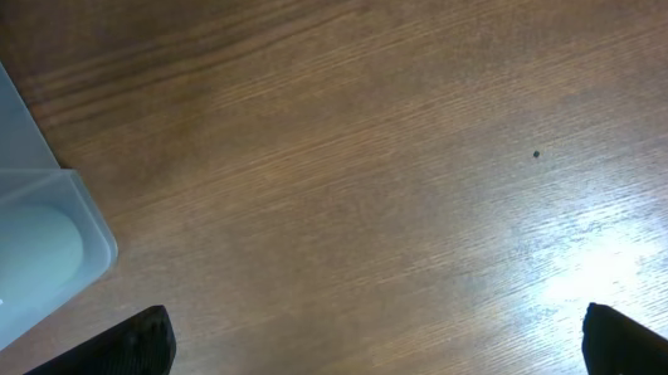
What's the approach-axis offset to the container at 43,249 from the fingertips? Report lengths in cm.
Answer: 14.8
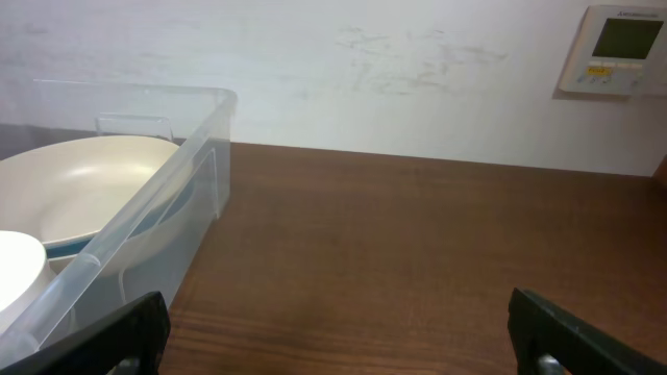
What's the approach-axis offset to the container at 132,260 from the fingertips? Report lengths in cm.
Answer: 10.3
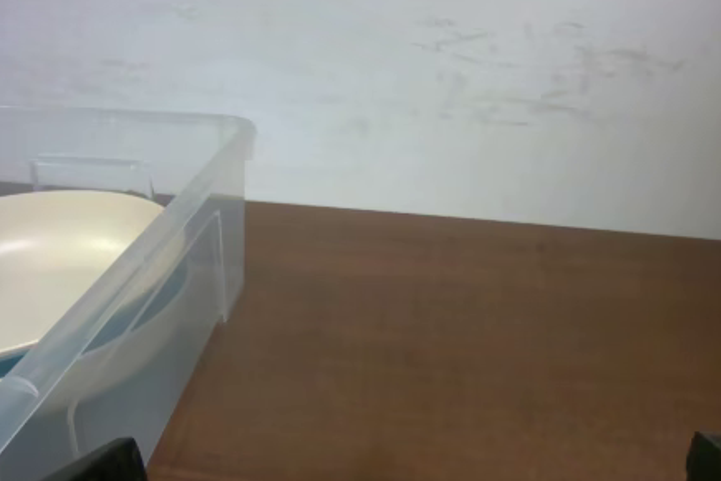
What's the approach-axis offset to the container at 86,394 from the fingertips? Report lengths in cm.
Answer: 10.0
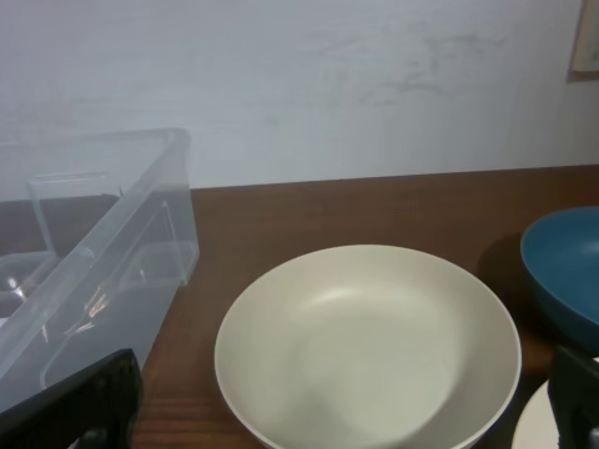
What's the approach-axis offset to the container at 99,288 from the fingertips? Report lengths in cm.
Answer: 12.9
